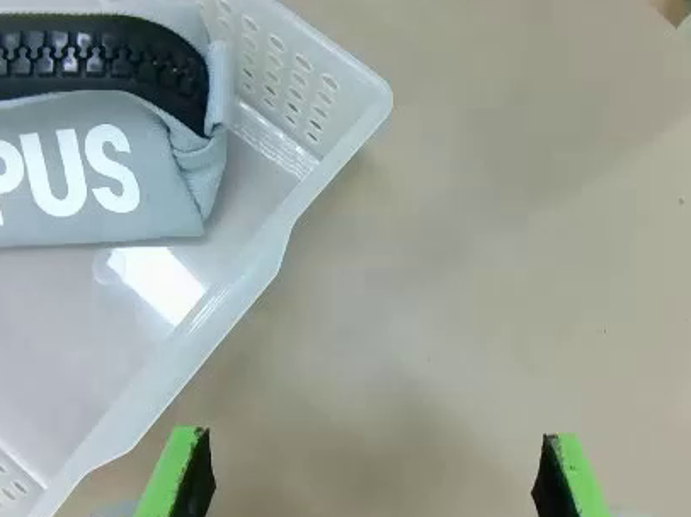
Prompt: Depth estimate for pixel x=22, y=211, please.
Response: 214 millimeters.

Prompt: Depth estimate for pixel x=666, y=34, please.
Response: 311 millimeters.

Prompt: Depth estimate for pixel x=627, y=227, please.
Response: 286 millimeters.

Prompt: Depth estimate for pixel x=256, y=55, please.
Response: 222 millimeters.

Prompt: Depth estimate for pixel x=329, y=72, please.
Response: 204 millimeters.

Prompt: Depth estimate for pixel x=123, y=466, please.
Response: 237 millimeters.

